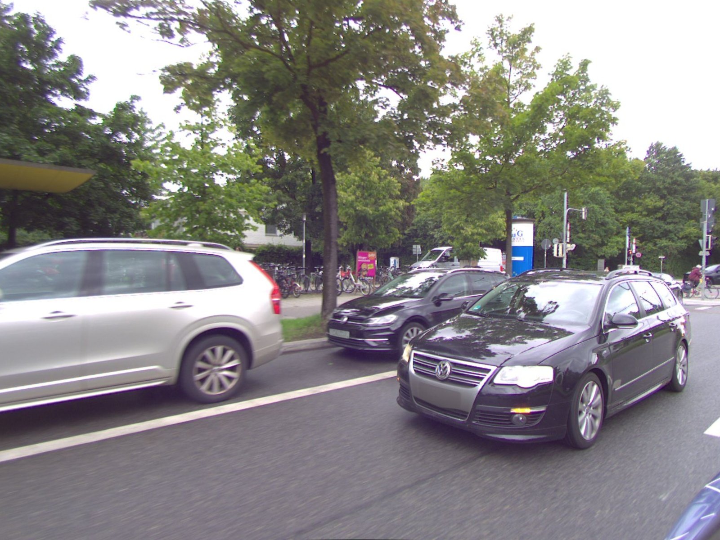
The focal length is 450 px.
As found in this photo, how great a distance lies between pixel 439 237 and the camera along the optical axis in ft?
197

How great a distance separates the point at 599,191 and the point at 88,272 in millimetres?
56014

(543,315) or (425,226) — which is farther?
(425,226)

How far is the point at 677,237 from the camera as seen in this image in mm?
50173

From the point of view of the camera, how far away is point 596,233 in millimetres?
48688

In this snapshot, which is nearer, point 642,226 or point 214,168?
point 214,168

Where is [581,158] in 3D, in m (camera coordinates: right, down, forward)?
(6.11, -2.98, 12.30)

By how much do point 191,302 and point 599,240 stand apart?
53466 millimetres

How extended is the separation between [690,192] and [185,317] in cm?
6473

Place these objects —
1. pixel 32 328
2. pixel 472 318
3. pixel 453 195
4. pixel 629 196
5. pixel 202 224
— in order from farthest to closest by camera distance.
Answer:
pixel 629 196
pixel 202 224
pixel 453 195
pixel 472 318
pixel 32 328

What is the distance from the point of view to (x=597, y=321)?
4184mm

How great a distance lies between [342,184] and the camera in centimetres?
1950

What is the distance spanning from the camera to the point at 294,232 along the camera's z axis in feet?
92.7

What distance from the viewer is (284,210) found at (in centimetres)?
2667

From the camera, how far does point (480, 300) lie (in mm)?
5398

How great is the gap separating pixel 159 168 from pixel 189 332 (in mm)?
11296

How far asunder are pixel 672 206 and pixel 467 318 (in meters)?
58.7

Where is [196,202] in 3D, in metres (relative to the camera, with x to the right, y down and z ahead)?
(-4.98, -1.98, 13.60)

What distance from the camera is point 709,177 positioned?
185 feet

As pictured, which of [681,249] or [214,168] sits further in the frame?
[681,249]

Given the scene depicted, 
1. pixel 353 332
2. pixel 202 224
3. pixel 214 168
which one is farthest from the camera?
pixel 202 224

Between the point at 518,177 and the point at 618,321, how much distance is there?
8735 millimetres

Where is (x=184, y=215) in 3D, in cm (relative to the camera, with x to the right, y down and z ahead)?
(-581, -172, 1476)
